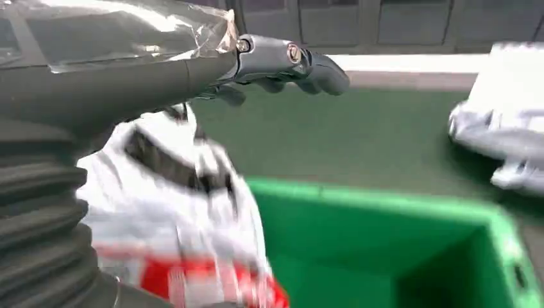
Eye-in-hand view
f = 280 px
What's the depth of pixel (475, 199) in this frame? (Unit: metres)
=> Approximately 0.371 m.
Camera distance of pixel (521, 226)? (Unit: metres)
=> Approximately 0.329 m.
Estimate how far from the lens pixel (503, 205) is. (Unit: metres)
=> Approximately 0.358 m.
What is the distance between pixel (475, 199) and pixel (530, 126), measured point to point? (Unit: metres)
=> Approximately 0.127 m.
Along the viewing direction, how far away is pixel (530, 126)? (Unit: metres)
=> Approximately 0.374 m.
how far is pixel (521, 226) from pixel (503, 205) in real life
(Unit: metres)
=> Approximately 0.035 m.
